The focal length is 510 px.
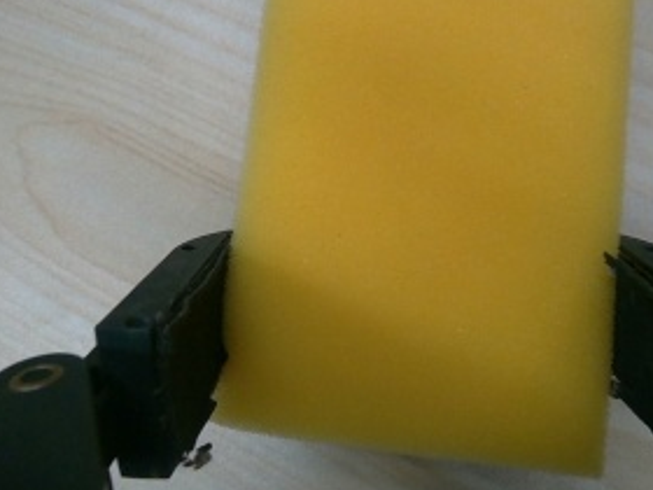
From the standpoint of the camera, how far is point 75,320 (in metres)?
0.130

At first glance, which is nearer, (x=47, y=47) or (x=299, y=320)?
(x=299, y=320)

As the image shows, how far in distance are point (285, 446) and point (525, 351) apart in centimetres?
6.5

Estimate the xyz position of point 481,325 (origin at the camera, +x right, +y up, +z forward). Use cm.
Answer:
(2.6, -1.4, 8.4)

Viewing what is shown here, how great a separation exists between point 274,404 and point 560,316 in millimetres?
51

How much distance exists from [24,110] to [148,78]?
3.3 cm

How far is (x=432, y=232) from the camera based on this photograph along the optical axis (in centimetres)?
8.6

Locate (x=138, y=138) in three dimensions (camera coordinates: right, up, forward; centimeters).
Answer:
(-4.7, 2.7, 13.2)

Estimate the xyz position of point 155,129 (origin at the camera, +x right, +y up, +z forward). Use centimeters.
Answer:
(-4.3, 2.9, 13.2)

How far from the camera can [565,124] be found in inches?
3.33

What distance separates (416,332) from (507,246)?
0.021m

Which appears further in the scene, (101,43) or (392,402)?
(101,43)

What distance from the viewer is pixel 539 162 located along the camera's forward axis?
3.34 inches

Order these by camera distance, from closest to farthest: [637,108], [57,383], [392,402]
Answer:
[57,383]
[392,402]
[637,108]

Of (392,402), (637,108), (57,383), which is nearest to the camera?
(57,383)

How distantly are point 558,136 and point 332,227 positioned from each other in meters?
0.042

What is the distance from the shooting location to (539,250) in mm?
84

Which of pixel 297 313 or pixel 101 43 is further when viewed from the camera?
pixel 101 43

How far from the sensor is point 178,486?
12.3 centimetres

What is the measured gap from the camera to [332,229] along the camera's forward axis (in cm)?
8.9

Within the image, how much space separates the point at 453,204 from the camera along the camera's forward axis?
86 mm

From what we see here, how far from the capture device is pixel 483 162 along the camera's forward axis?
0.086 metres

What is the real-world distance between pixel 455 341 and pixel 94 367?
0.054 metres
